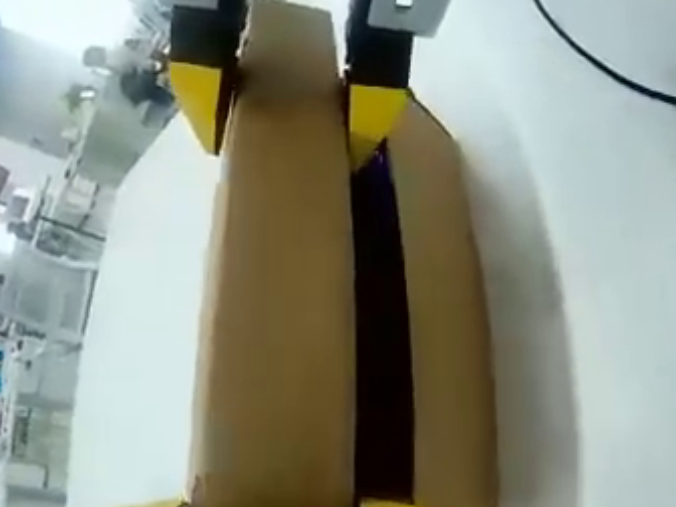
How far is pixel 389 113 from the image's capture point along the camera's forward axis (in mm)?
153

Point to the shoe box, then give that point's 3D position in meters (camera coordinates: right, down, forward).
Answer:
(447, 312), at (0.051, 0.026, 0.189)

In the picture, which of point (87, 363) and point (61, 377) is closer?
point (87, 363)

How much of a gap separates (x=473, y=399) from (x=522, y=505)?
0.064 m

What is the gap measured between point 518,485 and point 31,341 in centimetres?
269.8

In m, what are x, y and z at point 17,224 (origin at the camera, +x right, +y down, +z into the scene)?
(-2.416, -0.320, 2.581)

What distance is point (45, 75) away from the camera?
3.638 m

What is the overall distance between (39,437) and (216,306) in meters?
4.185

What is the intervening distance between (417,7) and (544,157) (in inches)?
5.91

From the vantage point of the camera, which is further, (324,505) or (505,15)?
(505,15)

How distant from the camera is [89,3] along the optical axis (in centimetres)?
322.3

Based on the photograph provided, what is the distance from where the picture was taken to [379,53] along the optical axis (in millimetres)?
136

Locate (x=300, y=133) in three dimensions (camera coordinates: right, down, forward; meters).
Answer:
(-0.011, -0.041, 0.139)

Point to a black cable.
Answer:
(634,85)

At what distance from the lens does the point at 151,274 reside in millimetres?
599

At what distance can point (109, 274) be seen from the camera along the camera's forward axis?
804 mm

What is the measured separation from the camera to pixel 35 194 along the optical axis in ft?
8.981

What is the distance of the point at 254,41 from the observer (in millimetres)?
160

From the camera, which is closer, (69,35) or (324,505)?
(324,505)

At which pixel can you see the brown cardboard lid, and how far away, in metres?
[276, 332], 0.109 metres
